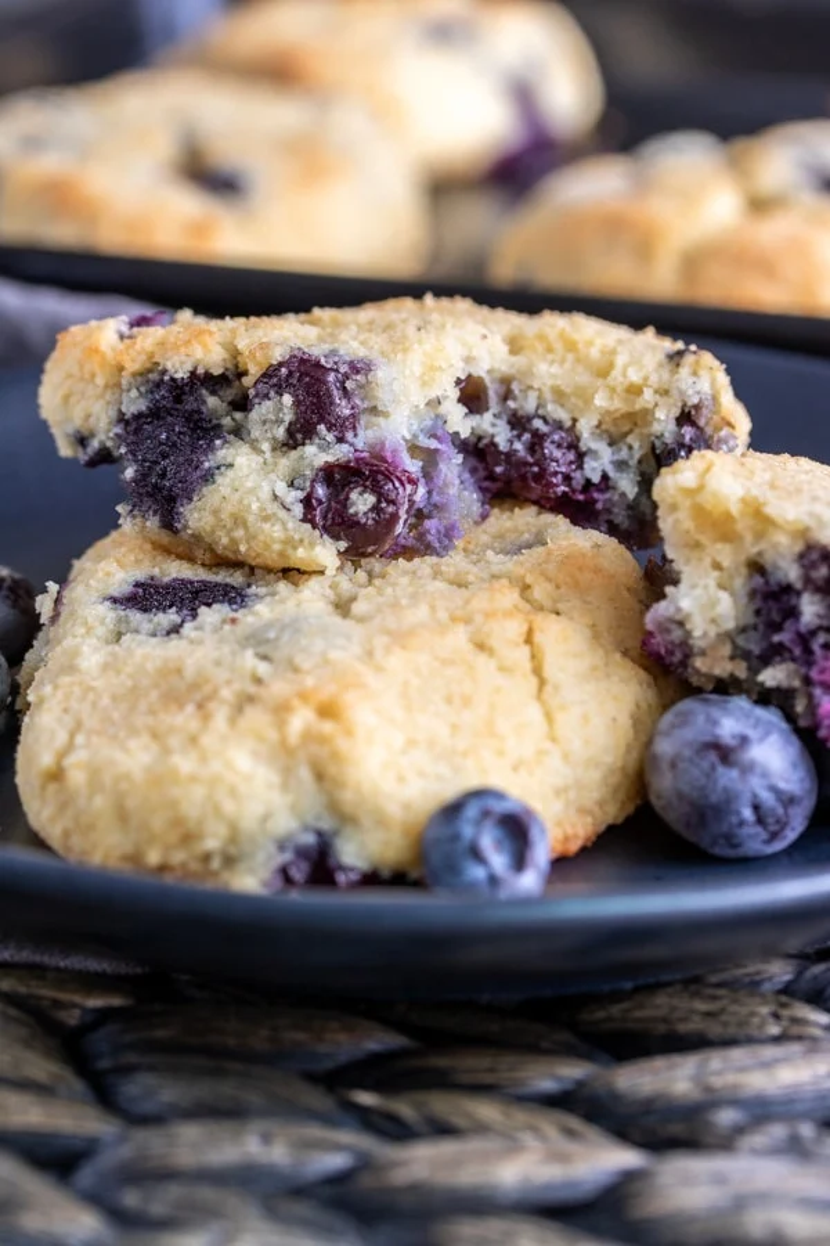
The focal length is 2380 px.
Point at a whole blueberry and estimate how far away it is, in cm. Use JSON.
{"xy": [731, 777], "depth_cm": 20.5}
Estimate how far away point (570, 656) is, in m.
0.22
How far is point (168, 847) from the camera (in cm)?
20.0
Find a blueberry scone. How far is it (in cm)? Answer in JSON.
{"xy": [379, 425], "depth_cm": 23.6}
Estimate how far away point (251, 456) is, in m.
0.24
